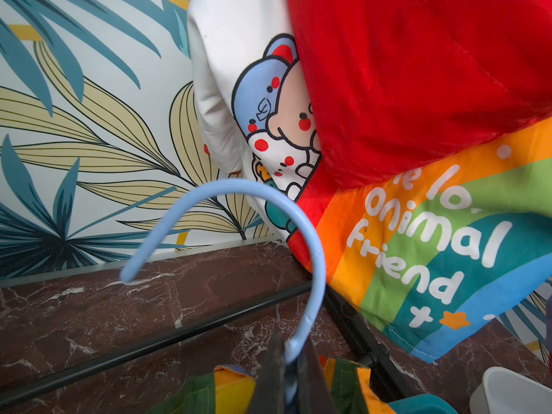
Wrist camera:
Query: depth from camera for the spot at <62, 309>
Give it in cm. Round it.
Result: Around 42 centimeters
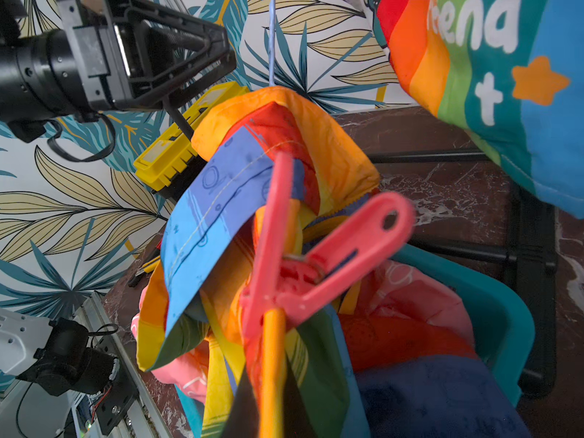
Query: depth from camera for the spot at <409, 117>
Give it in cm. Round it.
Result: Around 55 centimeters
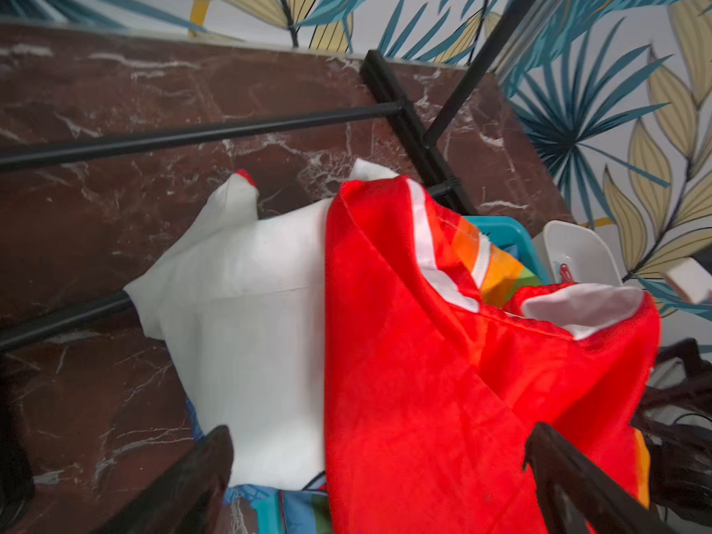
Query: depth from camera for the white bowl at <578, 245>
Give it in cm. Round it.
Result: Around 52 centimeters
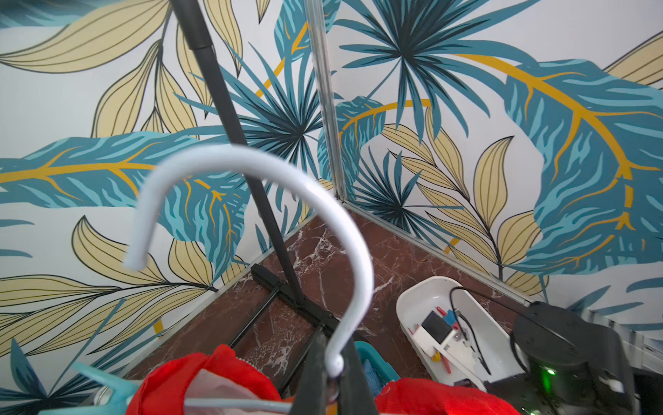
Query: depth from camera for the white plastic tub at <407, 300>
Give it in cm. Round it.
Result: Around 54 centimeters
